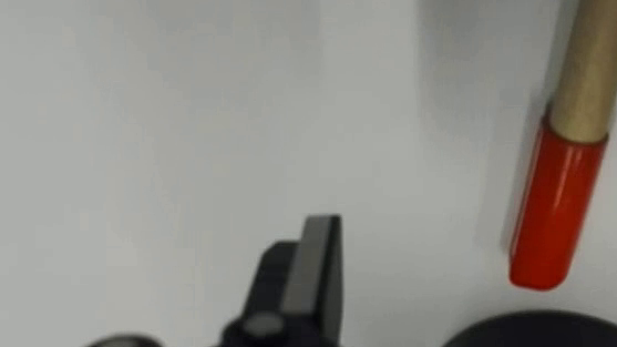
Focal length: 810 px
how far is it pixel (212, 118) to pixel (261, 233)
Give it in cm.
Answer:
I get 4.0 cm.
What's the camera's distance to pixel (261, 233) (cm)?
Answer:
Maybe 24.9 cm.
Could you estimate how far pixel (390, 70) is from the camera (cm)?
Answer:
Close to 20.7 cm.
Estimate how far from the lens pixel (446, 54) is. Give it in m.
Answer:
Pixel (446, 54) sits about 0.200 m away.
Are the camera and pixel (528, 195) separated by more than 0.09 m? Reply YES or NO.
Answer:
YES
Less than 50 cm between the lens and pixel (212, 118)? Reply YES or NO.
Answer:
YES
